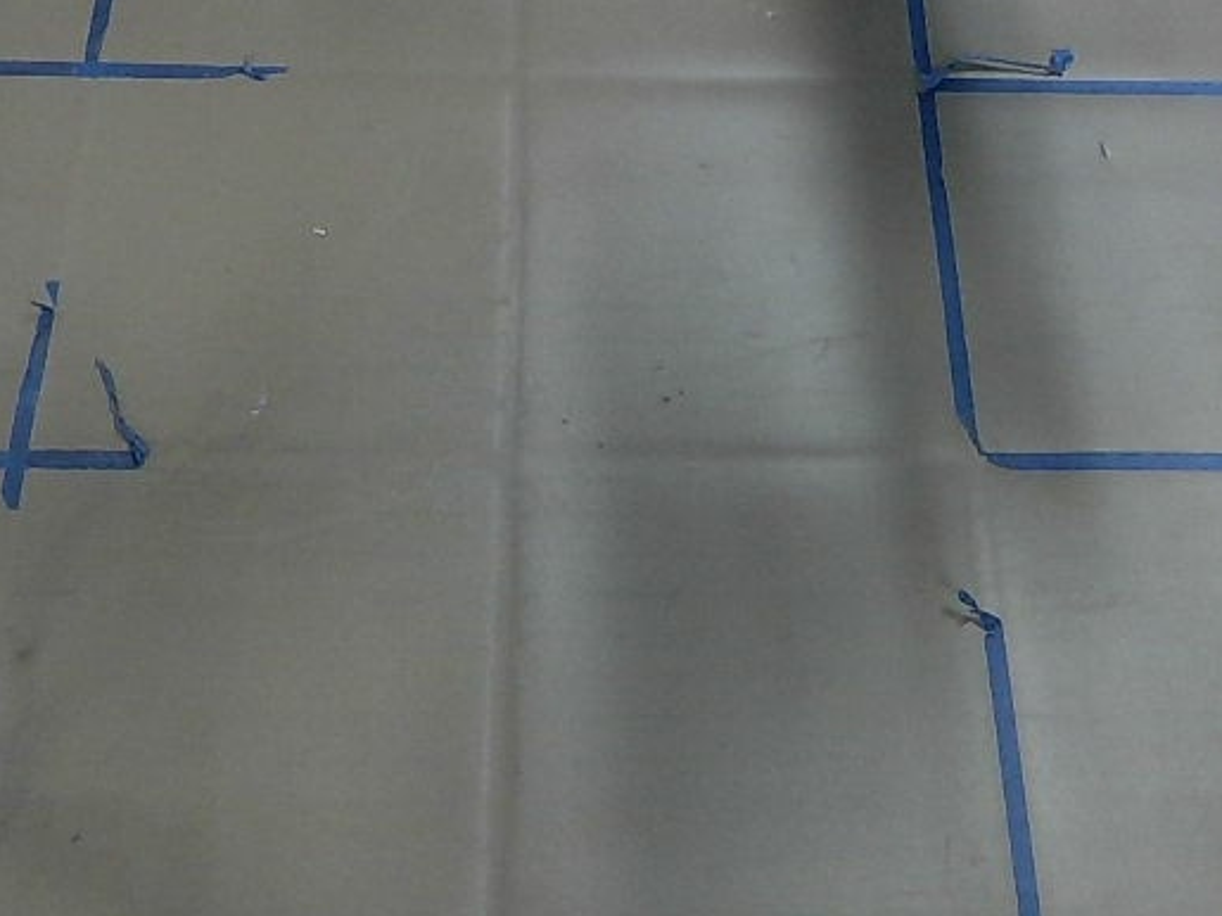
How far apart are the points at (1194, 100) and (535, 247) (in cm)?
40.6
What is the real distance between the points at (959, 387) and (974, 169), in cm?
13.7
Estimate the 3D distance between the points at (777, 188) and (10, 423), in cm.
43.0
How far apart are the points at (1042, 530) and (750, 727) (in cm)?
18.3
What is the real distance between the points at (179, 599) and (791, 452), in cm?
31.6
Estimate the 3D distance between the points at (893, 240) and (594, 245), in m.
0.169
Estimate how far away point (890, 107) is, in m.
0.979
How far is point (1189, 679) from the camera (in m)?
0.815
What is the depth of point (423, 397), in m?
0.868
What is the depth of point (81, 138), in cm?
94.0
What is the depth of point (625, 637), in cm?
81.0
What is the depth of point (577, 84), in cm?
96.7
